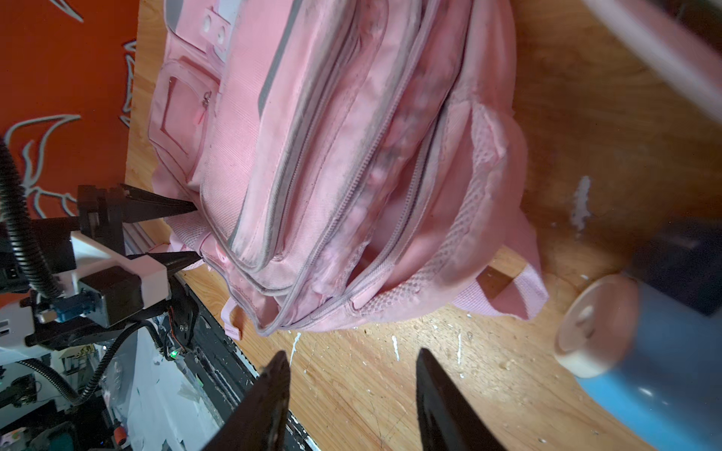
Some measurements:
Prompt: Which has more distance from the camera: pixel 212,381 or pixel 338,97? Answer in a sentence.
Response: Pixel 212,381 sits farther back.

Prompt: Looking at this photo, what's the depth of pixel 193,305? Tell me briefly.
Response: About 40.1 cm.

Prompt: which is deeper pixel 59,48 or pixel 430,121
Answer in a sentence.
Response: Pixel 59,48, it's more distant.

